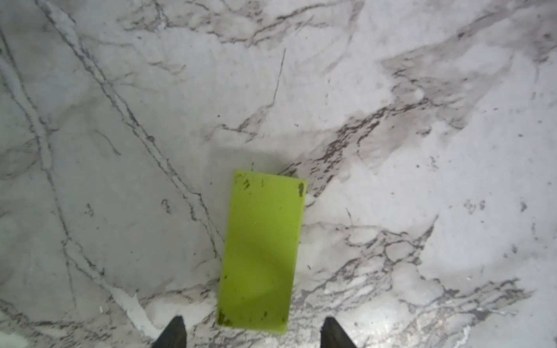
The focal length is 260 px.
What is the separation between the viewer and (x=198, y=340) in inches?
4.61

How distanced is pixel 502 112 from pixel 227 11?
130 millimetres

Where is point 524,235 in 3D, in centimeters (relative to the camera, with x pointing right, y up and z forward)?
(11.4, -2.7, 13.5)

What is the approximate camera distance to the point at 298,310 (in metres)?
0.123

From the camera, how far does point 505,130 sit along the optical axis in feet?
0.434

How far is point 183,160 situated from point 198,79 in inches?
1.33

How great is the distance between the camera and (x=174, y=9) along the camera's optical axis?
111 millimetres

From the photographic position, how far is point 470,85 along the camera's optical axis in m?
0.129

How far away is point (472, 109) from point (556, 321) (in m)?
0.104

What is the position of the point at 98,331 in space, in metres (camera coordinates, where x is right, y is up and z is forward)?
(-0.083, -0.068, 0.111)

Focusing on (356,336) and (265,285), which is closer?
(265,285)

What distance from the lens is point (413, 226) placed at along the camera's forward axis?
5.05 inches

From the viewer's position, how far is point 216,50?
11.4 centimetres

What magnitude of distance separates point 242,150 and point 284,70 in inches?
1.49

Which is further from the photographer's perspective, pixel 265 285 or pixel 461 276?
pixel 461 276

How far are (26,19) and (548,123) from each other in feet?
0.773

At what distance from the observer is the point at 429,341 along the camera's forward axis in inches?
5.17

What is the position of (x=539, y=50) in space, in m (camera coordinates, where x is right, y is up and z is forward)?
(0.116, 0.052, 0.133)

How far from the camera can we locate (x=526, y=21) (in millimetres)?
132

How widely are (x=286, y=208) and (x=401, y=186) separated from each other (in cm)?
5.8
